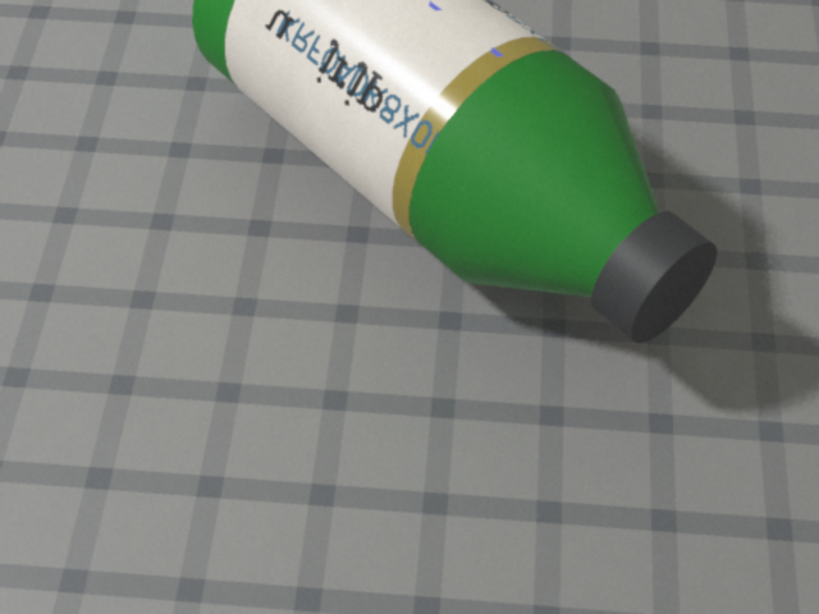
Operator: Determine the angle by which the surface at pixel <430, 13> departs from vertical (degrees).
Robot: 90
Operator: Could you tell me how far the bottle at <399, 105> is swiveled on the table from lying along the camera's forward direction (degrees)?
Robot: 42
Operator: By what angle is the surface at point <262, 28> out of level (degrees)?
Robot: 59
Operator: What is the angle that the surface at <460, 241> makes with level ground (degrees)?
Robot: 84
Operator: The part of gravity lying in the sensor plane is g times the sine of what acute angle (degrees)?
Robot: 37
